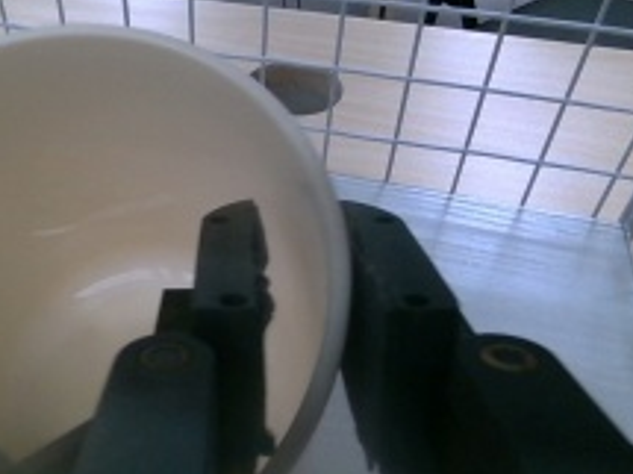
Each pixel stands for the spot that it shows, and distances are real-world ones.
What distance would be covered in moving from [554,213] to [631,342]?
0.187ft

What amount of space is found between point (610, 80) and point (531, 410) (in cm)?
32.2

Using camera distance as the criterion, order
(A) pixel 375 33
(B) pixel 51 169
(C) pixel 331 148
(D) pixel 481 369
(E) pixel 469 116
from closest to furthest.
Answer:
(D) pixel 481 369
(B) pixel 51 169
(C) pixel 331 148
(E) pixel 469 116
(A) pixel 375 33

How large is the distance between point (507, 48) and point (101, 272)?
27.7 cm

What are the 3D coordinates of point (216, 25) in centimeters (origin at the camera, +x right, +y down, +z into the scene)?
(-5.8, -12.2, 35.9)

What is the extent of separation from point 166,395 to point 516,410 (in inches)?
1.35

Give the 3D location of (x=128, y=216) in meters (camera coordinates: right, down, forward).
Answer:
(-0.049, -0.005, 0.163)

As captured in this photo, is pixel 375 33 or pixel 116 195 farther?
pixel 375 33

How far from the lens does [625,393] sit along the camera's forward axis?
0.192 metres

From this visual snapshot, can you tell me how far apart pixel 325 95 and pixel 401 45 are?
0.069 m

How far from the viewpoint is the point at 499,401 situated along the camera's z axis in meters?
0.066

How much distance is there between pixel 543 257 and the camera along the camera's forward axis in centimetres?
22.7

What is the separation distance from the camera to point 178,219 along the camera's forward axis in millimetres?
161

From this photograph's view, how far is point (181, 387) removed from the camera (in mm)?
65

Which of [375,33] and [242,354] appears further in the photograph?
[375,33]

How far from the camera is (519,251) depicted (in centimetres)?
22.9

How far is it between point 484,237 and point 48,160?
5.92 inches

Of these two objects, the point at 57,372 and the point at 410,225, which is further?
the point at 410,225

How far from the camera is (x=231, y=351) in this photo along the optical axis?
0.077 meters

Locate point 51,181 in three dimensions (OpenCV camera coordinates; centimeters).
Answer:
(-6.6, -1.4, 15.3)

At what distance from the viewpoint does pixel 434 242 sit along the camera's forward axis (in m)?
0.228

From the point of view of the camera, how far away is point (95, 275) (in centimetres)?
16.6

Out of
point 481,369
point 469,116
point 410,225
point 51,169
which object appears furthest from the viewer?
point 469,116
